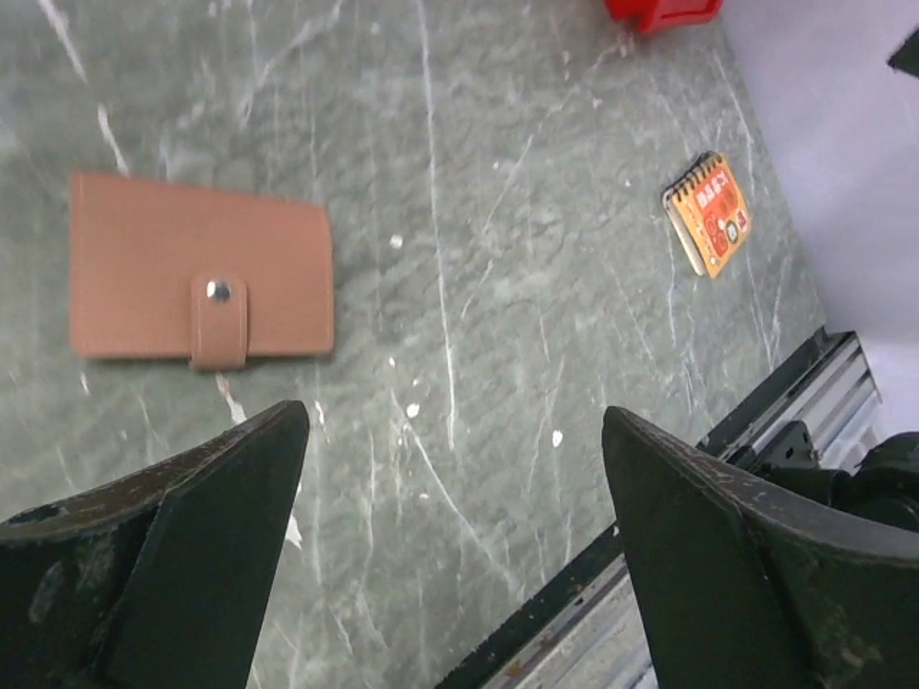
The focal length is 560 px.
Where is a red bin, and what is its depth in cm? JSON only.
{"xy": [655, 20], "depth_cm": 44.1}
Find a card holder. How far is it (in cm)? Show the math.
Location: (211, 279)
Edges: (192, 365), (209, 189)
Size in the image = √((209 - 192)² + (365 - 189)²) = 177 px
Physical size ≈ 7.7 cm
Depth = focal length × physical size / size in the image = 560 × 7.7 / 177 = 24.4 cm
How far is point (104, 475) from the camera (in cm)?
22.4
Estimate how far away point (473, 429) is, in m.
0.328
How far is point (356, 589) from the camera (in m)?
0.275
